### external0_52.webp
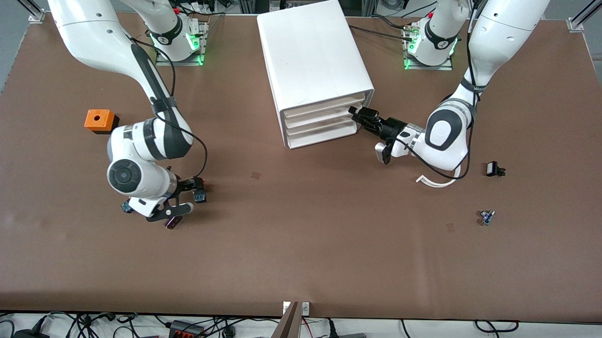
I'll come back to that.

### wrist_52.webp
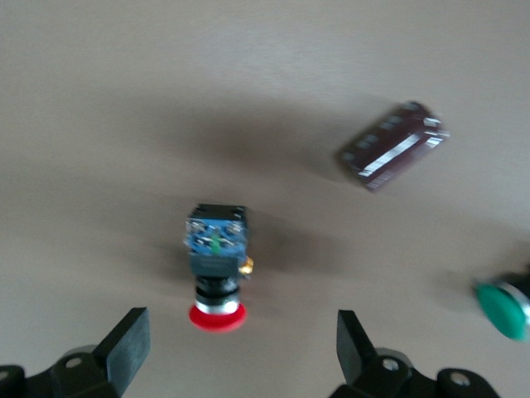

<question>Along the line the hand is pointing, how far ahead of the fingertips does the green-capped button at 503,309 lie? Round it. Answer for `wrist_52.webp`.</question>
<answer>0.05 metres</answer>
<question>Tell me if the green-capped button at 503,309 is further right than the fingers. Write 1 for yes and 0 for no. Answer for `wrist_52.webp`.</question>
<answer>1</answer>
